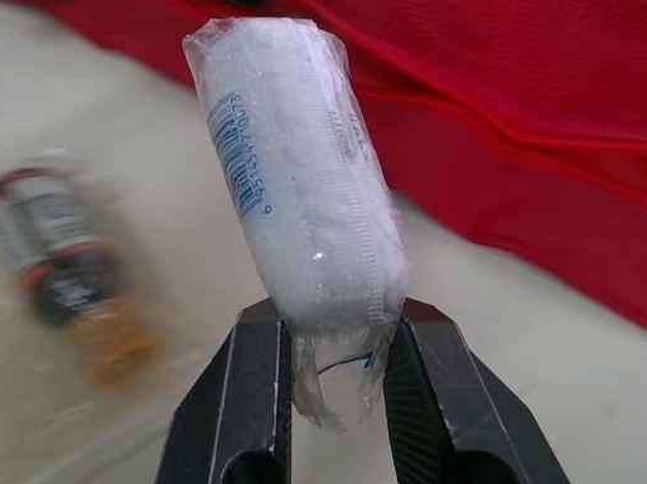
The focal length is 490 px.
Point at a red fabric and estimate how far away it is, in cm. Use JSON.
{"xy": [521, 106], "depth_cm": 16.8}
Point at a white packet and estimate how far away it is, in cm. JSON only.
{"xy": [314, 204], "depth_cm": 8.1}
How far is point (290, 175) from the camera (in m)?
0.08
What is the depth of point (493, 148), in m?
0.16
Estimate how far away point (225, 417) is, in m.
0.06
